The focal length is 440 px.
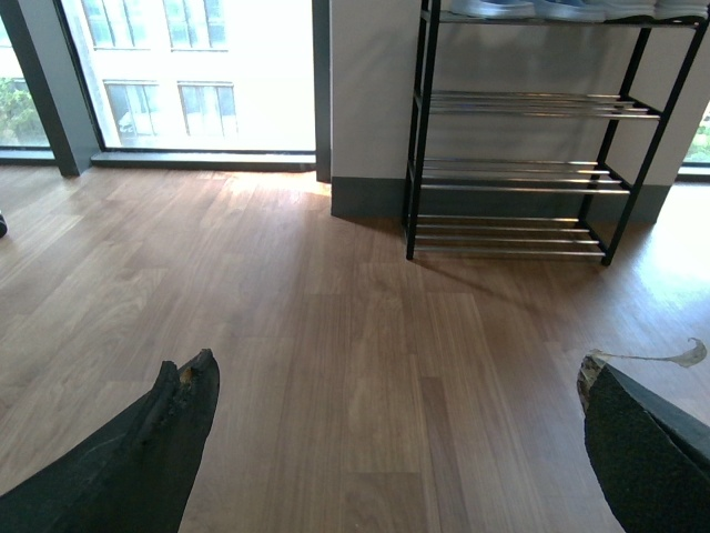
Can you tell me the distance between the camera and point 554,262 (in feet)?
3.500

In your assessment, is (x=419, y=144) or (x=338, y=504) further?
(x=419, y=144)

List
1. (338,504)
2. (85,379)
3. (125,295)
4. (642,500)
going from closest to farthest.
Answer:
1. (642,500)
2. (338,504)
3. (85,379)
4. (125,295)

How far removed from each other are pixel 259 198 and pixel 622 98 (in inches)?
40.55

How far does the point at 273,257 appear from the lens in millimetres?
1096

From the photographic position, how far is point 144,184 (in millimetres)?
1519

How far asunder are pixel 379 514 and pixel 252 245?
0.753 metres

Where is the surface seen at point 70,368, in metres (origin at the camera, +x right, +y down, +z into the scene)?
(-0.497, 0.166, 0.768)

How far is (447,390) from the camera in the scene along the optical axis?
0.734m

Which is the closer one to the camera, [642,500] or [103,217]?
[642,500]

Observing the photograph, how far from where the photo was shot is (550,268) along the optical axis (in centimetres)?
104.3

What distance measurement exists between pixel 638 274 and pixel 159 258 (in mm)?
1143

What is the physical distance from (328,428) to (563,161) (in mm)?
958

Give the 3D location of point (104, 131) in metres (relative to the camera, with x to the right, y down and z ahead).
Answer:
(-0.941, -0.532, 1.654)

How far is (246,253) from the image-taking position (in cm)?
111.3

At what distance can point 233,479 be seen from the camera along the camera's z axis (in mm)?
612

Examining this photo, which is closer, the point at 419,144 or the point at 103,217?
the point at 419,144

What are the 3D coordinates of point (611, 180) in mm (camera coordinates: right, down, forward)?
(675, -243, 1154)

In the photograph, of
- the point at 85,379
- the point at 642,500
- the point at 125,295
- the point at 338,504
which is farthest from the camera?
the point at 125,295

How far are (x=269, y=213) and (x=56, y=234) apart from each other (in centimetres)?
58.1

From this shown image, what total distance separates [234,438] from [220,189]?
100.6cm

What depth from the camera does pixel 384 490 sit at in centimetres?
59.7

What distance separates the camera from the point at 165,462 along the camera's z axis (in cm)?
7.7
